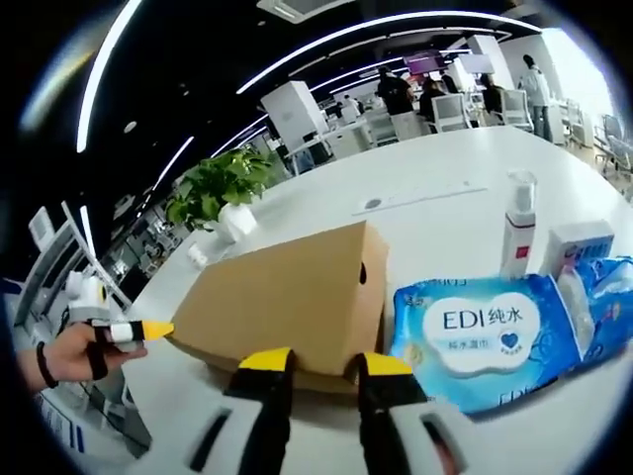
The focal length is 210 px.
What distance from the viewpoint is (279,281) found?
175 mm

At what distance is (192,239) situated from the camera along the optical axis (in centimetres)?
124.6

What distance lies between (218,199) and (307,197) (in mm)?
293

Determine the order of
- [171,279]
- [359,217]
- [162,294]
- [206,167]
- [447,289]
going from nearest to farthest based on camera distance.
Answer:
[447,289] → [359,217] → [206,167] → [162,294] → [171,279]

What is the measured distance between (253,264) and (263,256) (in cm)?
1.4

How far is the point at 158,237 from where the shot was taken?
453.1 cm

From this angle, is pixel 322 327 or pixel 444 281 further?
pixel 444 281

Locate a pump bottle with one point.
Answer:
[515, 223]

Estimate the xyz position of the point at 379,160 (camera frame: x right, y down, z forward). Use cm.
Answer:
(19.4, -33.8, 68.1)

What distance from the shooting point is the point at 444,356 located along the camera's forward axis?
122 mm

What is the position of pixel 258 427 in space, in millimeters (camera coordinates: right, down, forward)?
(-23, 59, 50)

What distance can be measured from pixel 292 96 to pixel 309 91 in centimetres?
69.4

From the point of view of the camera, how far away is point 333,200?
552mm

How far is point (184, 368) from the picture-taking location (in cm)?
28.1

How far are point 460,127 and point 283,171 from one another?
14.538 ft

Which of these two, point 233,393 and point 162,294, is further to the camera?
point 162,294

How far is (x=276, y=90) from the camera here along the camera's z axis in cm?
407.3

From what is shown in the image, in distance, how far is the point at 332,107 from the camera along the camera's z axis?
16.568 ft
